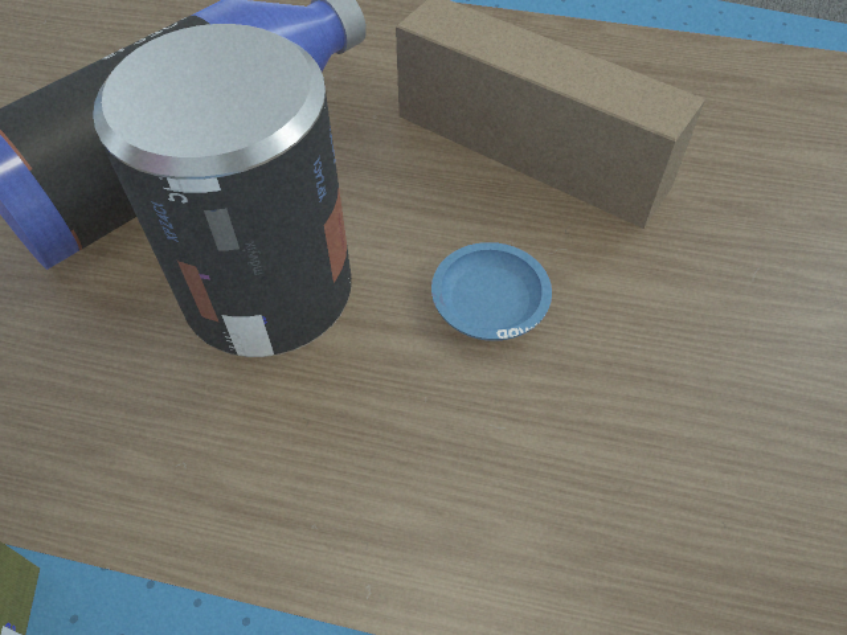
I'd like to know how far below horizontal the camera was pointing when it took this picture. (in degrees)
55
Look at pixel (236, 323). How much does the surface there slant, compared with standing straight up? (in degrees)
0
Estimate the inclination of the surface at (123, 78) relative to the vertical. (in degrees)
90
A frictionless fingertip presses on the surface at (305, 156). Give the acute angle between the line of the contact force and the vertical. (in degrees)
90
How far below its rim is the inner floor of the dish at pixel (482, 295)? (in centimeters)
0.6
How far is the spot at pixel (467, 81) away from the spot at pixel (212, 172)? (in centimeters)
16.5
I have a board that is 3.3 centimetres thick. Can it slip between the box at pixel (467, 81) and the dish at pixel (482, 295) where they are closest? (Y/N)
Y
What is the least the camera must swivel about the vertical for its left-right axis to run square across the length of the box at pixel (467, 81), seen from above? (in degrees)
55
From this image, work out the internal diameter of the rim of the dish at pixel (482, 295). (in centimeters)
4.3
